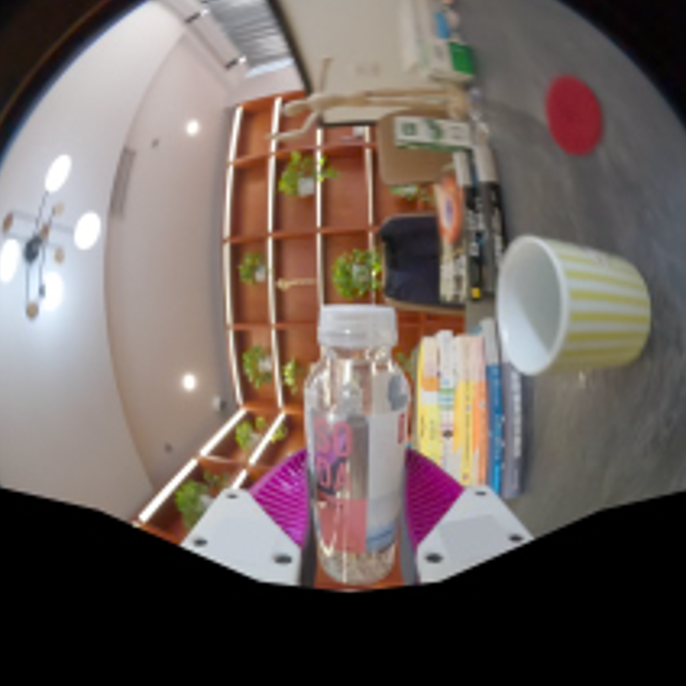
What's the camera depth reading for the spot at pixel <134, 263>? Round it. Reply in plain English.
Roughly 5 feet.

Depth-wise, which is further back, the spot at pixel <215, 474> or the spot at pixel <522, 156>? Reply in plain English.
The spot at pixel <215, 474>, I'd say.

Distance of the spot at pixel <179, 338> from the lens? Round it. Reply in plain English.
Around 7 feet.

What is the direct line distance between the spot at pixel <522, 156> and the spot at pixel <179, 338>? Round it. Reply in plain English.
My estimate is 8 feet.

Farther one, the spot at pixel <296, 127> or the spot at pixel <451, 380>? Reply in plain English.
The spot at pixel <296, 127> sits farther back.

